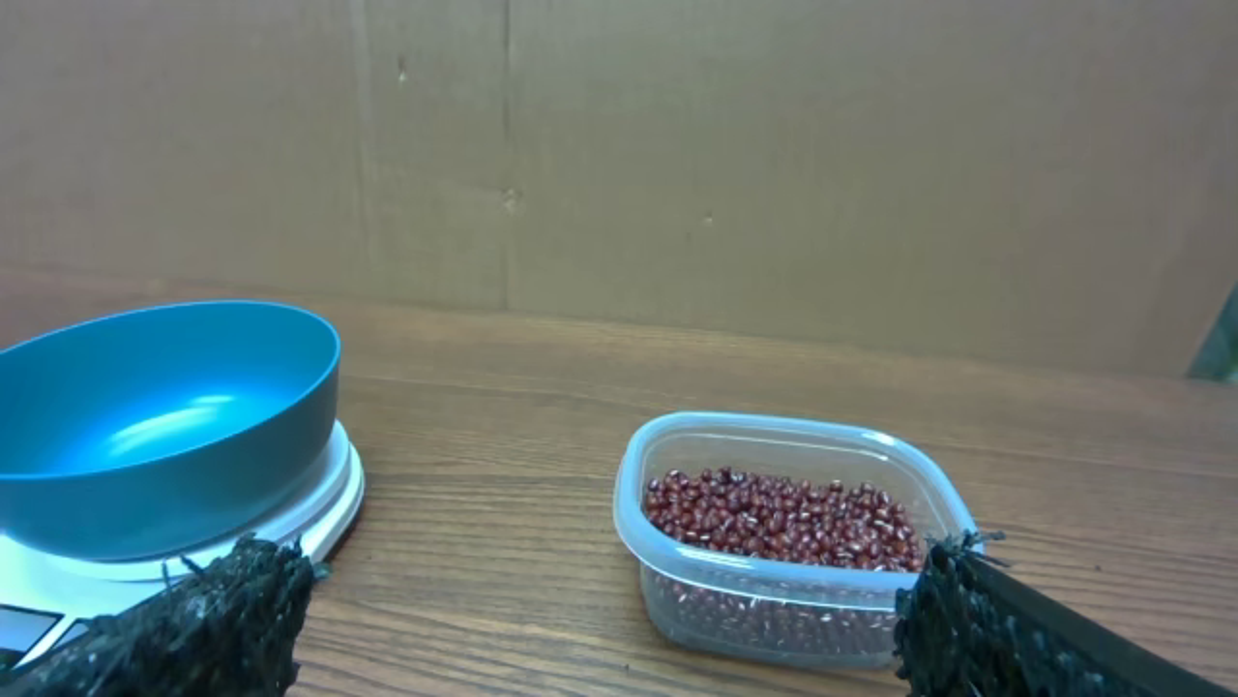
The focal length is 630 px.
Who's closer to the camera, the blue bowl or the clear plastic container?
The clear plastic container

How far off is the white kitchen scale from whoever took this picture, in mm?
About 277 mm

